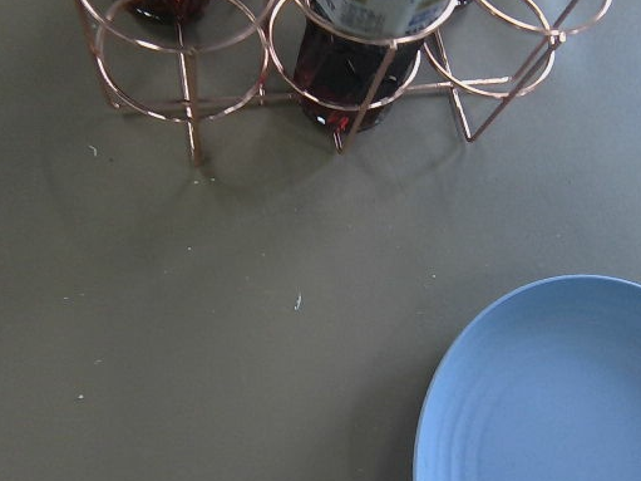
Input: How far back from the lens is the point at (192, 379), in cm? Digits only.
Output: 30.6
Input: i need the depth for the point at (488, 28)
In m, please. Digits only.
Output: 0.413
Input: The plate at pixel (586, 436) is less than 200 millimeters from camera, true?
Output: No.
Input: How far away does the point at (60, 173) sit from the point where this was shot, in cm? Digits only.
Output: 33.0
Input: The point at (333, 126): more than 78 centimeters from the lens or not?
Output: No.
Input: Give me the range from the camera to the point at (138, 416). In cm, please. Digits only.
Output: 29.6
